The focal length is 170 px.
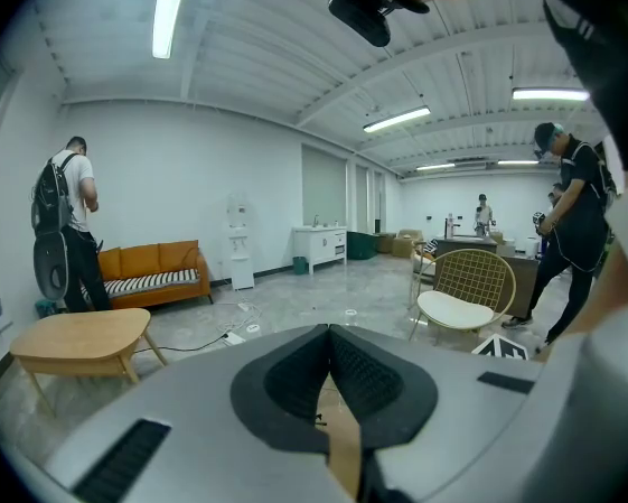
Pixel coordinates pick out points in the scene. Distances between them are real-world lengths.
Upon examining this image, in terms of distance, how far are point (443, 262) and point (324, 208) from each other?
2.866 metres

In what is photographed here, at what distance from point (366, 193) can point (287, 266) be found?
3.166 metres

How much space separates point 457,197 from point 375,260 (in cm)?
376.4

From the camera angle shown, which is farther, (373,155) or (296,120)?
(373,155)

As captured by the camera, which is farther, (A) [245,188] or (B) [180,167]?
(A) [245,188]

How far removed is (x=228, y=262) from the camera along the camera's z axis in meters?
2.224

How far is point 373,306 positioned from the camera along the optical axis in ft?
5.657

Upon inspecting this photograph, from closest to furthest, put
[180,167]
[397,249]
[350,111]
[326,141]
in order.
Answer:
[180,167] → [350,111] → [326,141] → [397,249]

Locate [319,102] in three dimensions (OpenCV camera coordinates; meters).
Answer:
(0.050, -2.307, 2.075)

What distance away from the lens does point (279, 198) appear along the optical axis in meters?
2.860

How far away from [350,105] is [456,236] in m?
2.595

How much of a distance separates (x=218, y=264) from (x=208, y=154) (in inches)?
64.48

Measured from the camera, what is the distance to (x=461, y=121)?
6.333ft

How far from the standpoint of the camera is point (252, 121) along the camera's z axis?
2321 millimetres

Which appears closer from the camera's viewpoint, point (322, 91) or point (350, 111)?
point (322, 91)

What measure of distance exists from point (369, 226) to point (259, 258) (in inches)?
132.43

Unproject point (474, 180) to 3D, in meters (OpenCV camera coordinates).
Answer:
(4.981, -2.147, 3.714)

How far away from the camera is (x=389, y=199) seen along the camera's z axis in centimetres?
492.8

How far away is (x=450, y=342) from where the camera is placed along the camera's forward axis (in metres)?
1.025

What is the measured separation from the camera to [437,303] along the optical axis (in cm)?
80.4

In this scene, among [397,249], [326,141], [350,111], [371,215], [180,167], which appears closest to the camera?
[180,167]

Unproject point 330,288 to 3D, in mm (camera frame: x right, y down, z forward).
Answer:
(226, 508, 2284)

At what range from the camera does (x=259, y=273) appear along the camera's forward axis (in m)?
2.798
